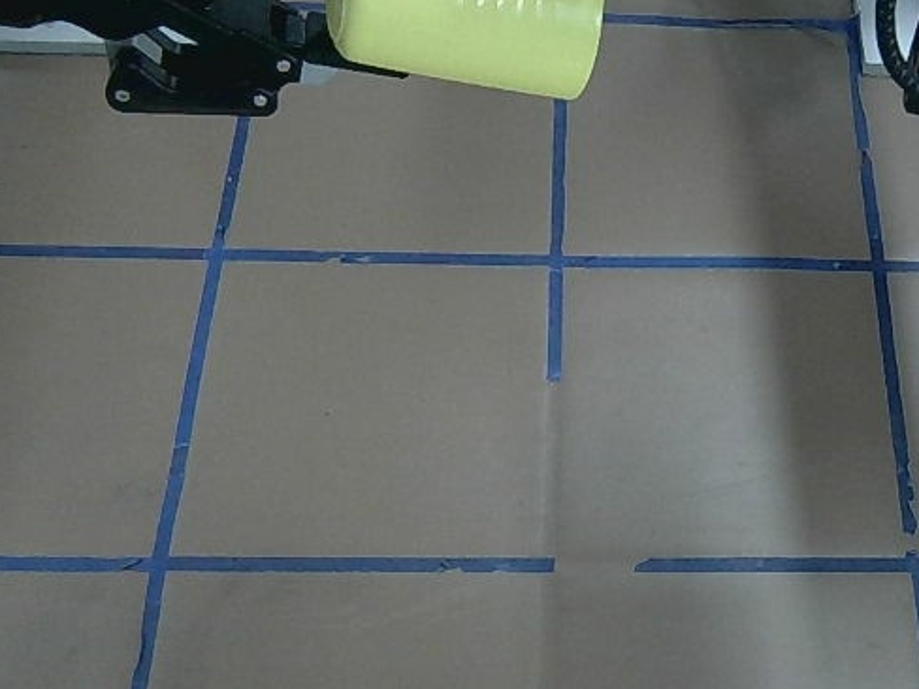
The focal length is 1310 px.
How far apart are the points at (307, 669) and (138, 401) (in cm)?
23.4
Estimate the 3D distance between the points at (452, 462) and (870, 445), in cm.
28.7
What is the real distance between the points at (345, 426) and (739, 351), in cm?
28.0
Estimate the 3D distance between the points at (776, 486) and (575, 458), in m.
0.14
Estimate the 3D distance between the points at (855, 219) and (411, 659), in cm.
46.3
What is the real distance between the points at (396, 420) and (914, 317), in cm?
38.0
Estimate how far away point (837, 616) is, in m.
0.84
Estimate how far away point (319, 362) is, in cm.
91.7
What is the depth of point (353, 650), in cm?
81.8
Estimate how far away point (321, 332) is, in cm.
93.6
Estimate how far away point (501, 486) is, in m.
0.88
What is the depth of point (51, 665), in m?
0.80
